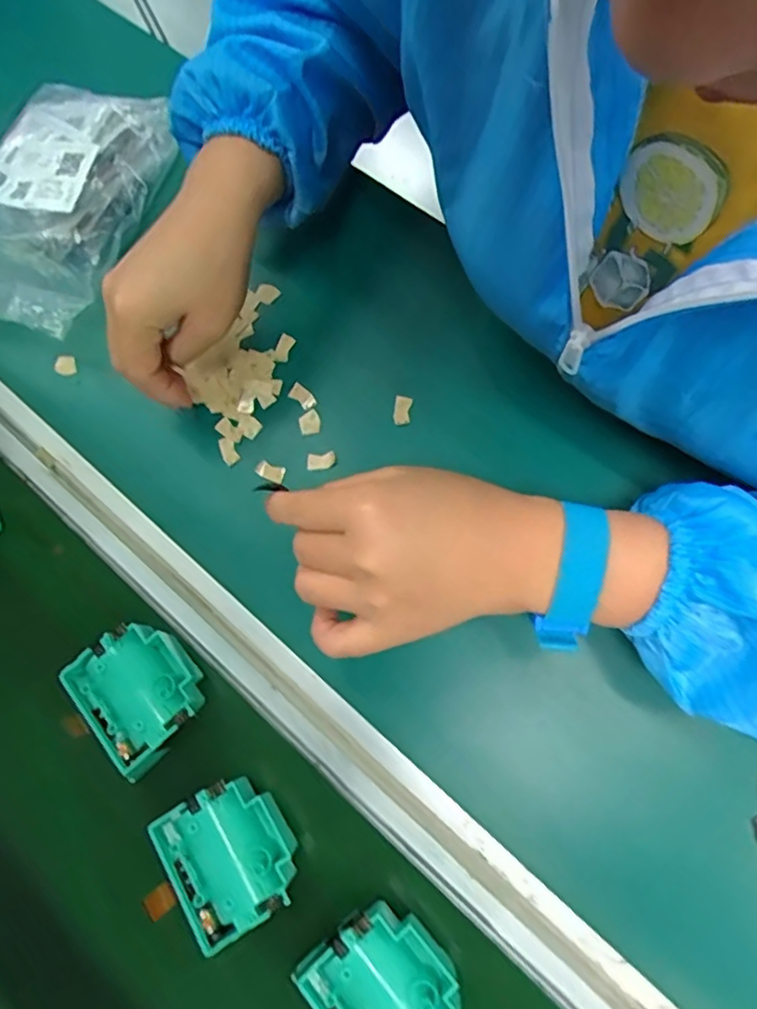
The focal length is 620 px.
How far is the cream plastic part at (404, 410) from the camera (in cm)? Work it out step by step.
Endpoints: (404, 396), (400, 426)
Real size: about 2.1 cm
Size in pixels = sqrt((404 - 400)^2 + (426 - 396)^2) = 30 px
Depth = focal length * real size / size in pixels = 620 * 2.1 / 30 = 43.4 cm
